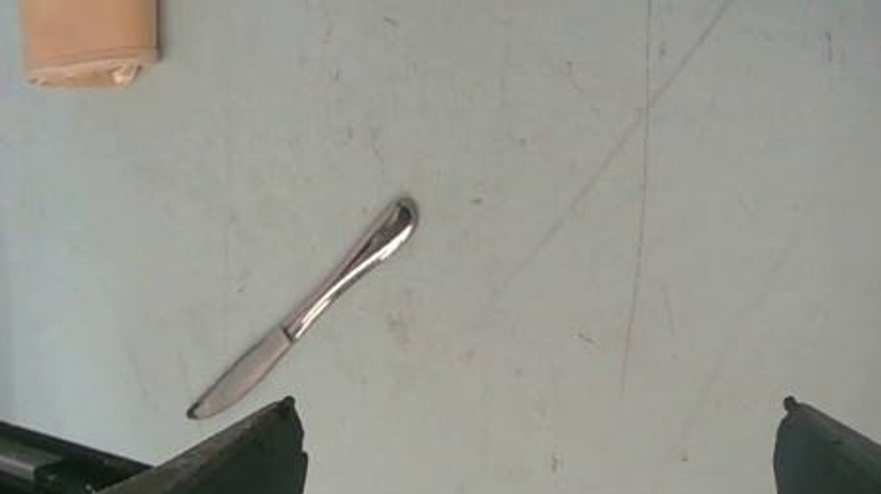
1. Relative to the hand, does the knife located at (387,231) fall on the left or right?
left
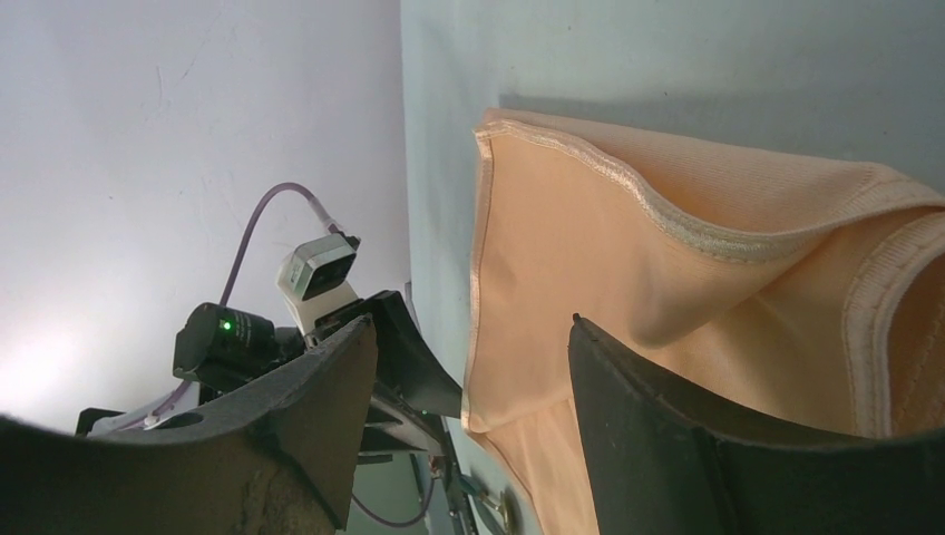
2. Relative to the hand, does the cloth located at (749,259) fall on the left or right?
right
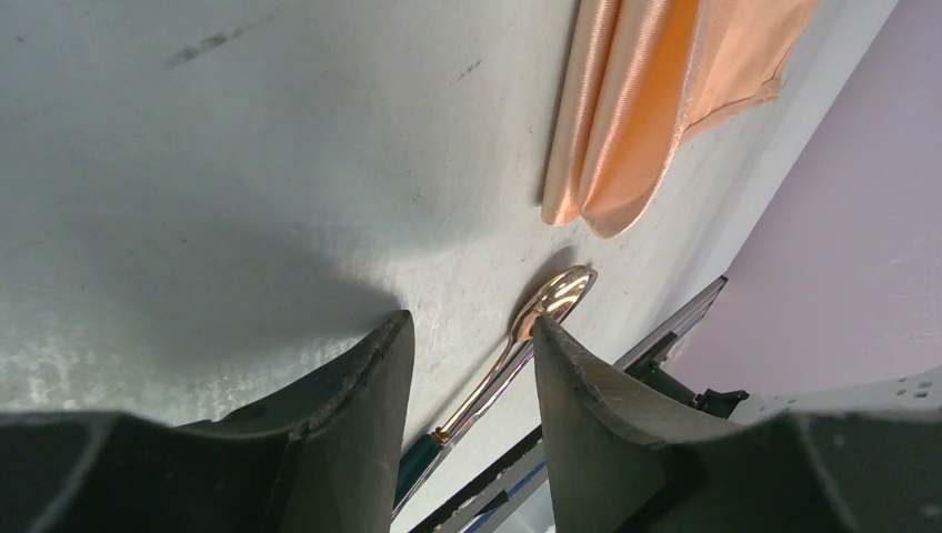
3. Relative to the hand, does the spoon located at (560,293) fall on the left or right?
right
